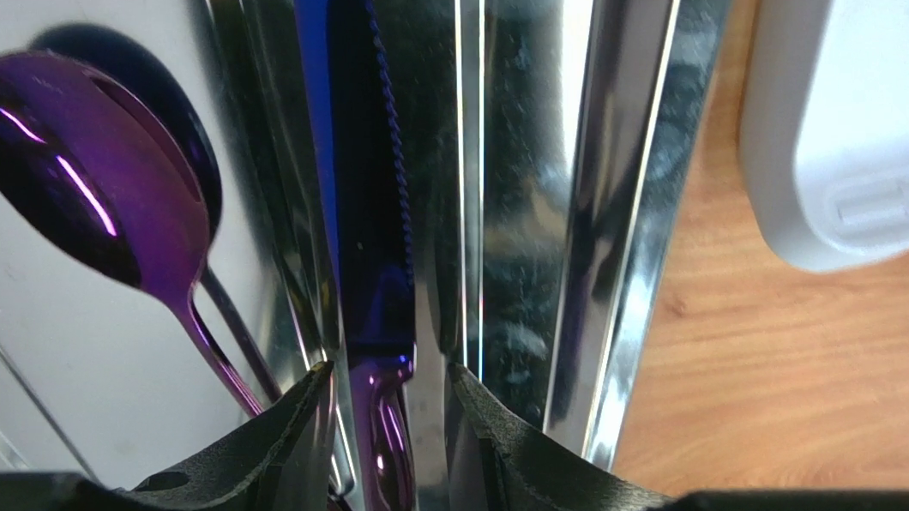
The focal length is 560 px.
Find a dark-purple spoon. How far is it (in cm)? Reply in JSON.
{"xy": [81, 175], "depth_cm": 10.1}
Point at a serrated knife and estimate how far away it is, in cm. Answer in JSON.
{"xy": [372, 225], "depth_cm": 13.2}
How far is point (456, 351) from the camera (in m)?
0.16
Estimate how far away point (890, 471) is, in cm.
20.6
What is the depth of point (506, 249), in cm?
13.7
